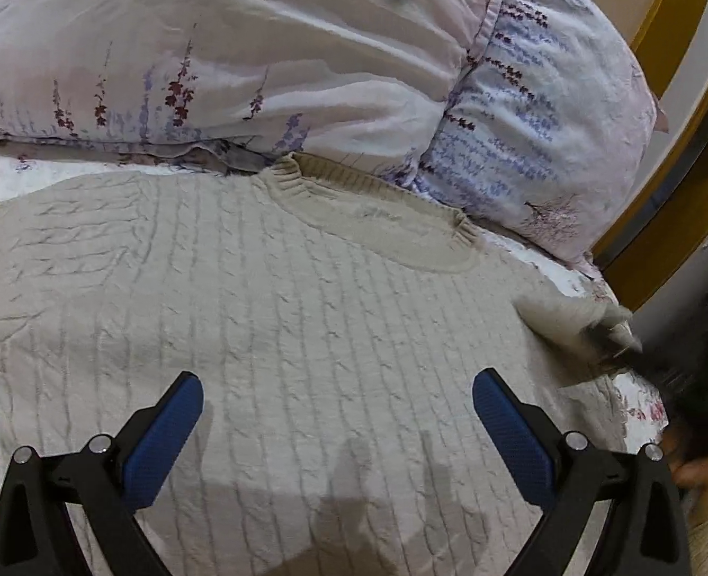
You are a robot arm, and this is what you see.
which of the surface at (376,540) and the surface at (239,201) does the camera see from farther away That would be the surface at (239,201).
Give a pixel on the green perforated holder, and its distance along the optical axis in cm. I'd need a view that shows the green perforated holder, and this one doesn't.
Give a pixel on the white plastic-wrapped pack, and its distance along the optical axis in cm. I can't spot any white plastic-wrapped pack.
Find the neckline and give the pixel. (378,214)
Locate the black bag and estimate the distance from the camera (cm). This photo doesn't show any black bag.
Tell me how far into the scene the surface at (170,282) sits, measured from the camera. 15 cm from the camera.
